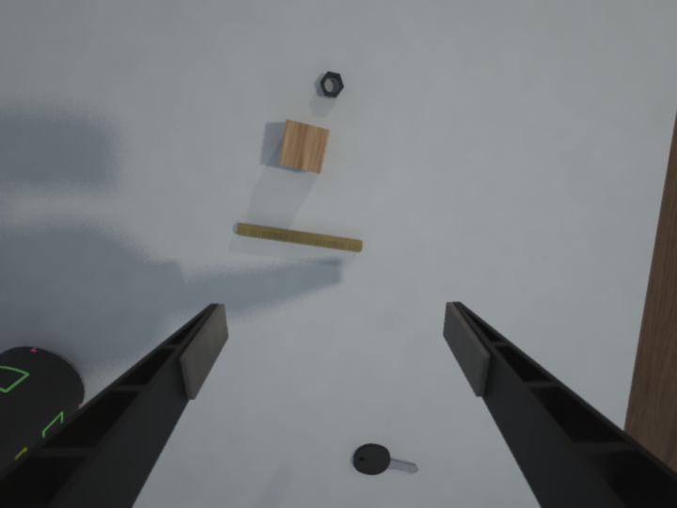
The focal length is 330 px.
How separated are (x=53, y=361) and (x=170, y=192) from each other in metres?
0.121

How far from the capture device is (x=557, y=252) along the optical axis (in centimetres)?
18.6

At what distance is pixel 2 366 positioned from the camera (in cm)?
17.4

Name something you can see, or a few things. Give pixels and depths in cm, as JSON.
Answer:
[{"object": "key", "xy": [379, 461], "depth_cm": 22.8}, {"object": "block", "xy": [304, 146], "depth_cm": 14.6}, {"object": "nut", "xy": [335, 76], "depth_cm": 15.0}]

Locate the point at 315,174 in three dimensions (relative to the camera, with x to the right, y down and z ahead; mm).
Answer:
(-12, -40, 168)

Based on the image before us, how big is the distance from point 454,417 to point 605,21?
0.749 ft

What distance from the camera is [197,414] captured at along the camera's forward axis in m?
0.215

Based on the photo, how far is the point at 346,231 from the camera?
0.179 m

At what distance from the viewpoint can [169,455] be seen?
22.6cm

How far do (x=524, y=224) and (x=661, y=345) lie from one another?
132.3cm

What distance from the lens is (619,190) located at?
0.175 m

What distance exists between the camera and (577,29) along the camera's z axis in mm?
151

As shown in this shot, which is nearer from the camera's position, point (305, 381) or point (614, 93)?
point (614, 93)

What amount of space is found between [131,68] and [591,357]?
0.979 ft

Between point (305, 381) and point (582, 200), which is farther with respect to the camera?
point (305, 381)

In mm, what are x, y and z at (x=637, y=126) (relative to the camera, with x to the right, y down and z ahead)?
(148, -63, 165)

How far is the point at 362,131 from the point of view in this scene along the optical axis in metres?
0.162
